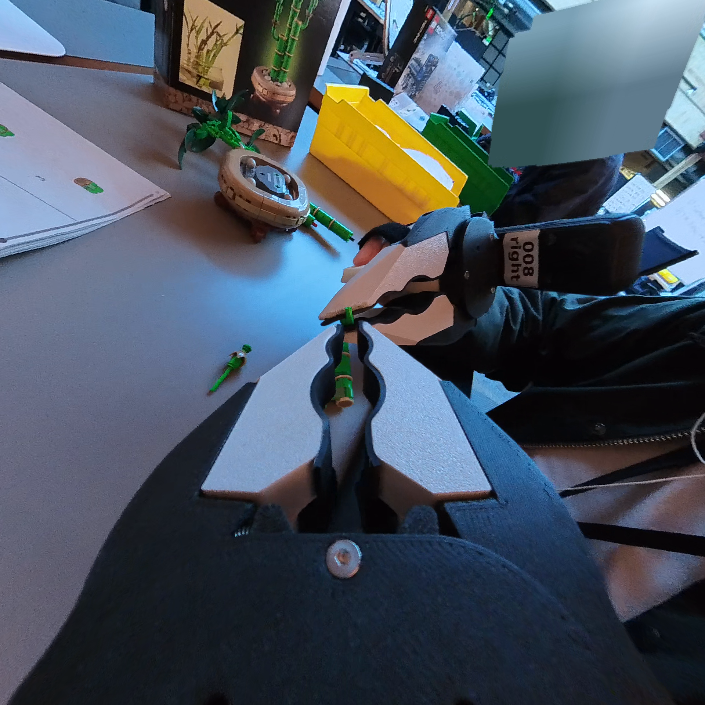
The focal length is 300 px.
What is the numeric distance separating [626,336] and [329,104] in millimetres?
533

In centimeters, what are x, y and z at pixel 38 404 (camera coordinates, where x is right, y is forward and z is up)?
(-17.7, 16.6, -2.9)

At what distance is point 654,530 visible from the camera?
0.218 meters

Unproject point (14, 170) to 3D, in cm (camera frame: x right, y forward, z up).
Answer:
(-26.4, 23.1, 14.2)

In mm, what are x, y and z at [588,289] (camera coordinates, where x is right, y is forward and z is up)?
(143, 179, 38)

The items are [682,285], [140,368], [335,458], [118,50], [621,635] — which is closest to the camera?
[621,635]

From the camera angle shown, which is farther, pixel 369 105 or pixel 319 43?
pixel 369 105

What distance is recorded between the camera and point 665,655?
0.174 meters

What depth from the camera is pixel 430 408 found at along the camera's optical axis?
8.5cm

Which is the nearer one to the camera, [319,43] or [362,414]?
[362,414]

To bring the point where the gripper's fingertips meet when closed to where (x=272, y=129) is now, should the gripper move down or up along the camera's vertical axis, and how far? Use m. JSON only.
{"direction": "up", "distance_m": 0.339}

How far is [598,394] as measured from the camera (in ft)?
1.007

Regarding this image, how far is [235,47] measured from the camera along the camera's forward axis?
0.369m

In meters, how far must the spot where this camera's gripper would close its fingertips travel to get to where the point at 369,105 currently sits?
0.686

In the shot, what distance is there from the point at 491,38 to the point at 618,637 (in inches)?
287.87

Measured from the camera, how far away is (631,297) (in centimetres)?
35.8

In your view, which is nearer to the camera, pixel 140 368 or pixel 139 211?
pixel 140 368

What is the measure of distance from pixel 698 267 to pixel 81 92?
4524mm

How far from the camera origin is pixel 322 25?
0.396 m

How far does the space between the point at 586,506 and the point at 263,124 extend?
627mm

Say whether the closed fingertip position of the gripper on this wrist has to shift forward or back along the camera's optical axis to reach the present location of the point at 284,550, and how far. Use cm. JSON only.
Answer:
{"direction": "back", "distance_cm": 10.2}

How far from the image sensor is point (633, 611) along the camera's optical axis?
20.6 cm

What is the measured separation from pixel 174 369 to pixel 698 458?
408 mm

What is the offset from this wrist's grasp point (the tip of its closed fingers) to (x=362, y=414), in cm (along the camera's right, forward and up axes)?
(1.0, 12.6, -7.3)

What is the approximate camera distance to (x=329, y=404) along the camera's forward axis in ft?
0.878

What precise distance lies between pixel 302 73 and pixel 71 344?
477mm

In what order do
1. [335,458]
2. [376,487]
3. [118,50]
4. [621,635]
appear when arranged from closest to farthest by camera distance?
[621,635] < [376,487] < [335,458] < [118,50]
